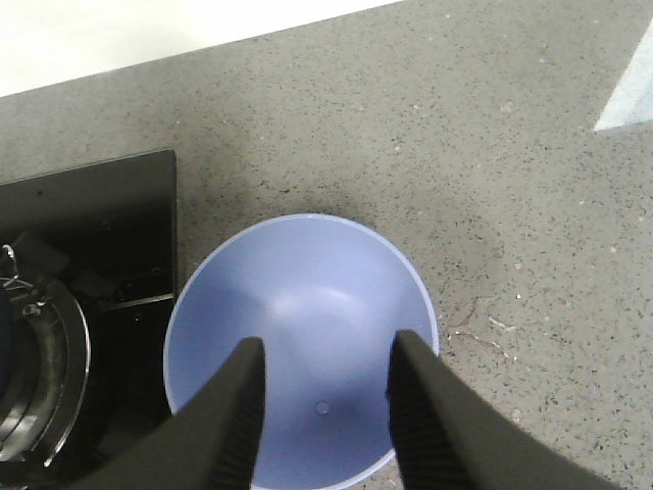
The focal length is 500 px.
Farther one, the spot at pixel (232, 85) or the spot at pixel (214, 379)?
the spot at pixel (232, 85)

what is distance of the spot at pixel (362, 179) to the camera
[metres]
about 0.388m

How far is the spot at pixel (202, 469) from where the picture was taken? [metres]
about 0.066m

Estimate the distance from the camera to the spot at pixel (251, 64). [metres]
about 0.455m

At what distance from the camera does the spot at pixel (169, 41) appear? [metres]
about 0.463m

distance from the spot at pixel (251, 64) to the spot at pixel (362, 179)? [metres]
about 0.162m

